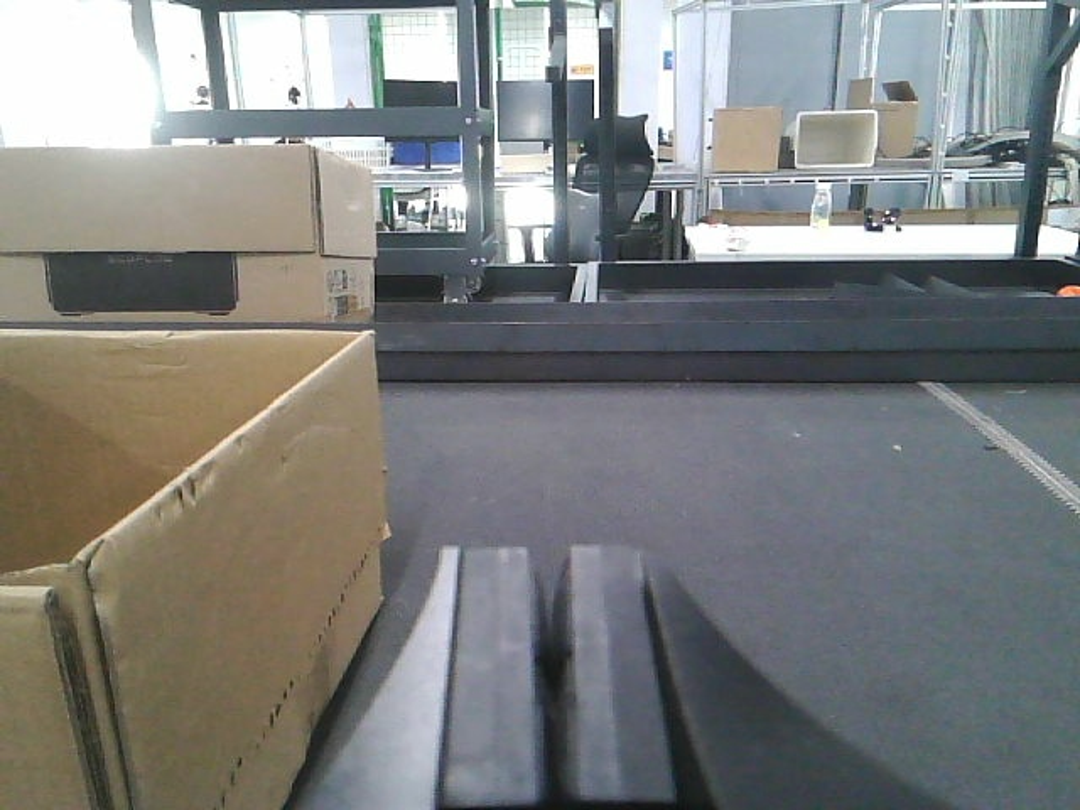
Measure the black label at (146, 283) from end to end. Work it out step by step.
Real size ≈ 24.7 cm
Opposite edges: (48, 283), (235, 283)
Size in pixels = 235 − 48 = 187 px
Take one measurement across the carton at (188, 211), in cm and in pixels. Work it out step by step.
Real size ≈ 22.8 cm
Opposite edges: (188, 147), (188, 319)
Size in pixels = 319 − 147 = 172 px
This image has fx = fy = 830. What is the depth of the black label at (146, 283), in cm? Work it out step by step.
Distance = focal length × real size ÷ size in pixels = 830 × 24.7 ÷ 187 = 109.6 cm
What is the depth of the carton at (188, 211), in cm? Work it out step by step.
Distance = focal length × real size ÷ size in pixels = 830 × 22.8 ÷ 172 = 110.0 cm
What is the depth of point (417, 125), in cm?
149.3
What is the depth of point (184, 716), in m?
0.307
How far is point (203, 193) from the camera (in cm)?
109.3
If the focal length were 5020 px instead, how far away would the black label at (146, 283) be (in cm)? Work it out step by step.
Distance = focal length × real size ÷ size in pixels = 5020 × 24.7 ÷ 187 = 663.1 cm
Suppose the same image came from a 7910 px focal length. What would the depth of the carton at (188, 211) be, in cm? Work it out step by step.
Distance = focal length × real size ÷ size in pixels = 7910 × 22.8 ÷ 172 = 1048.5 cm
